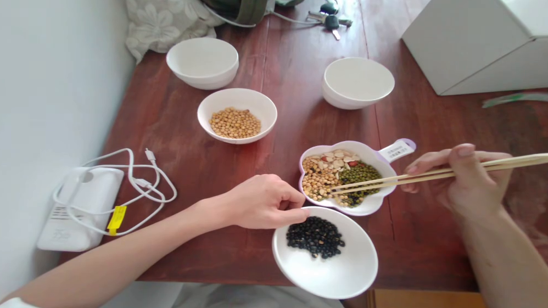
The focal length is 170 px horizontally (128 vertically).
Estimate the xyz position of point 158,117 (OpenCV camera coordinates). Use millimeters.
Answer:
(-210, -87, 317)

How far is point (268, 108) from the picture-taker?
29.2 centimetres

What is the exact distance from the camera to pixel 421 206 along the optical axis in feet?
0.938

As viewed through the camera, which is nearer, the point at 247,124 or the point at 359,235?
the point at 359,235

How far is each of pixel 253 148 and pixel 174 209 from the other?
0.181 metres

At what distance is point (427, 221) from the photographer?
276 millimetres

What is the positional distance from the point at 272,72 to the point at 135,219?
0.434 metres

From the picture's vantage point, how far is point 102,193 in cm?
23.4

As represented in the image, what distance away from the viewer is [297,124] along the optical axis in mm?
334

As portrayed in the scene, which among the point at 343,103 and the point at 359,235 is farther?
the point at 343,103

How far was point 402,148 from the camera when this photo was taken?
11.08 inches

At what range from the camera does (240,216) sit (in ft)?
0.651

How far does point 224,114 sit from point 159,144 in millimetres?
132

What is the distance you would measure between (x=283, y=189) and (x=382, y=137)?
9.73 inches

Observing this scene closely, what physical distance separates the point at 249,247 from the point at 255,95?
30.8 cm

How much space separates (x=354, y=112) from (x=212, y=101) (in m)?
0.261

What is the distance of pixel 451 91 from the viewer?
37.4 cm

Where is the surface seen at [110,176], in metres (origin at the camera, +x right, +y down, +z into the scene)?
(-0.246, 0.044, 0.246)

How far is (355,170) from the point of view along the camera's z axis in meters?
0.280

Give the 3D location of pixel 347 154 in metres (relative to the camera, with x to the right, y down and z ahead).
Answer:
(0.121, 0.002, 0.294)

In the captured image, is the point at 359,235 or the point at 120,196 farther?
the point at 120,196
